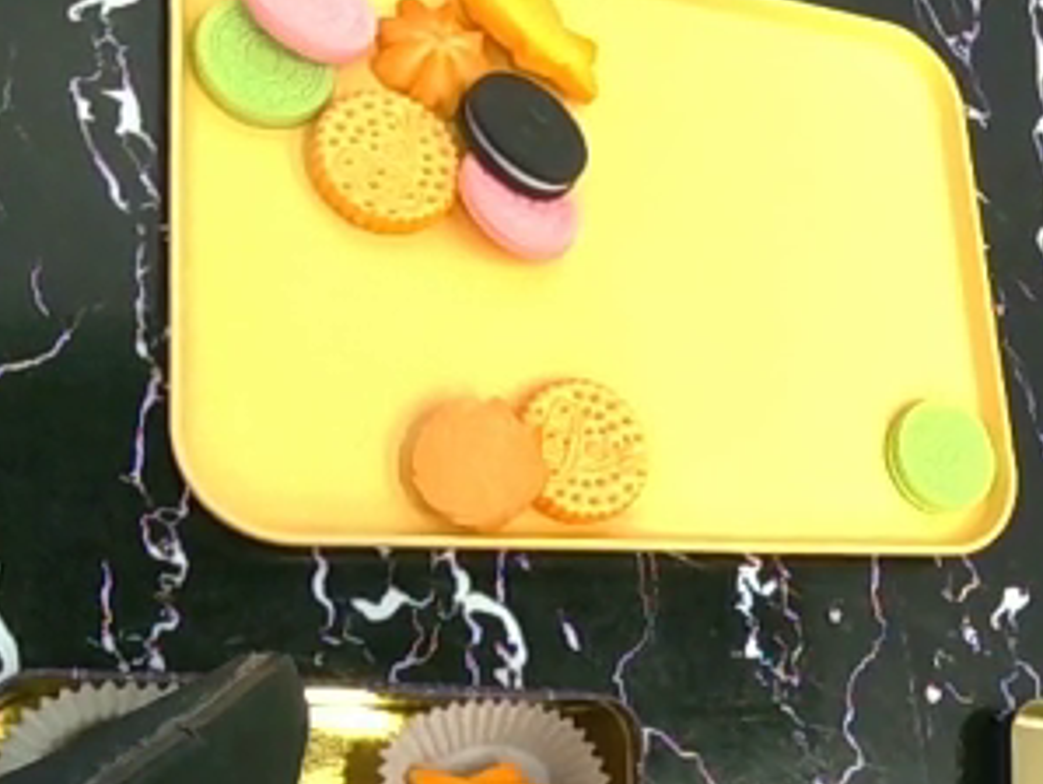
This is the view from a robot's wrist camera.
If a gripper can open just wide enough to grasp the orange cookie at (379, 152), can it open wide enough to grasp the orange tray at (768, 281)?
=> no
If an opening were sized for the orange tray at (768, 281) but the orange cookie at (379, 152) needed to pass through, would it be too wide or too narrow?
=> too wide
